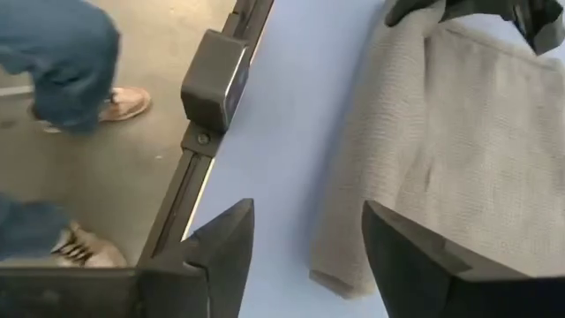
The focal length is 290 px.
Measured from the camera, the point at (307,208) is 20.5 cm away.
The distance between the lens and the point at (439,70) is 25.4 cm.
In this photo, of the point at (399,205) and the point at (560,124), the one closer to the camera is the point at (399,205).
